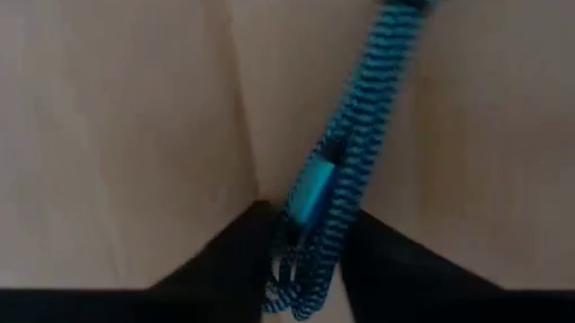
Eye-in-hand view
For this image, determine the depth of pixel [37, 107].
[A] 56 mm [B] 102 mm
B
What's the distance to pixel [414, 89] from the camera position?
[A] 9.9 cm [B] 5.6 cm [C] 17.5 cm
A
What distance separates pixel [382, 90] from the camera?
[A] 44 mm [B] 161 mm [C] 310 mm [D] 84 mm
D
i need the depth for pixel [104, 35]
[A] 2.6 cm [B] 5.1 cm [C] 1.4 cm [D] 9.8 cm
D
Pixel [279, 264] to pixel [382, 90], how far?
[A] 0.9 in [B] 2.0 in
B
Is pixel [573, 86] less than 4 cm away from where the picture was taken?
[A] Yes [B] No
B
